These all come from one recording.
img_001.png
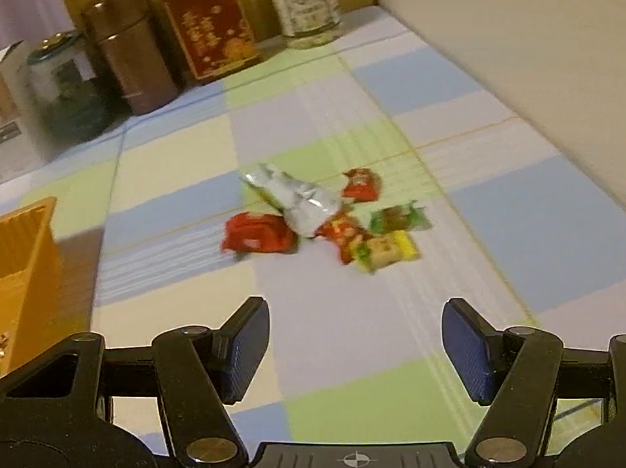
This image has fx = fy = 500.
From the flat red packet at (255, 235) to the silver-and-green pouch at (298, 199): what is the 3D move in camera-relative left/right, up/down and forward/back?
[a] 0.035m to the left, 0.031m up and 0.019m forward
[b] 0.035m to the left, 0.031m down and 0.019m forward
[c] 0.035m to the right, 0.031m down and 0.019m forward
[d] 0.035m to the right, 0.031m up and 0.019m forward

d

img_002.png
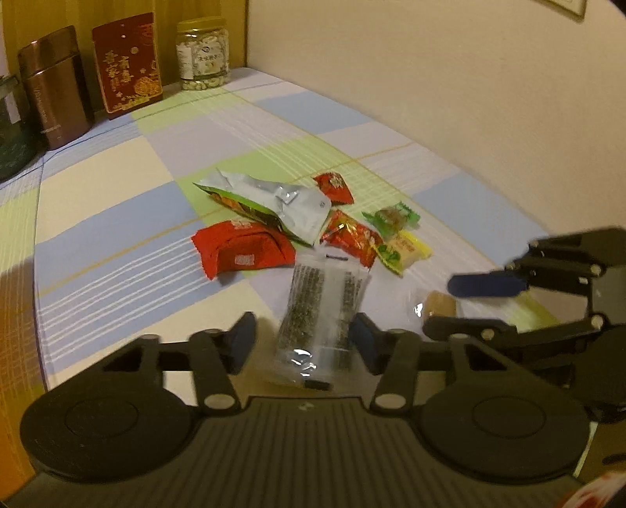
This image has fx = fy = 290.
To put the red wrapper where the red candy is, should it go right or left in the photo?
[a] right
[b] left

b

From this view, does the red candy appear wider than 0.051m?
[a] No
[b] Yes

a

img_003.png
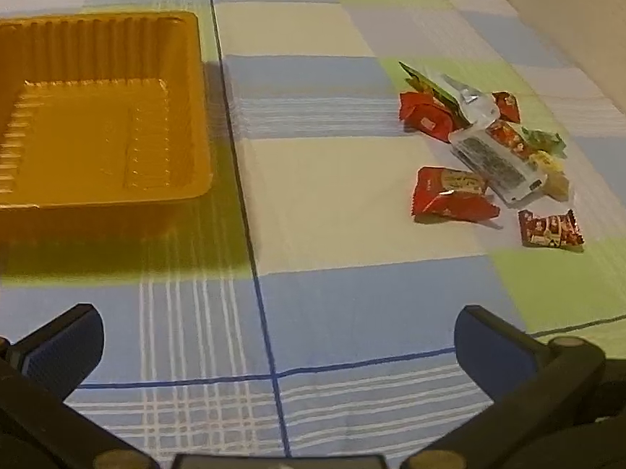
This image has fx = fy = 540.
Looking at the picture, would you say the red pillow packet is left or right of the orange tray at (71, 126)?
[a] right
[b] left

a

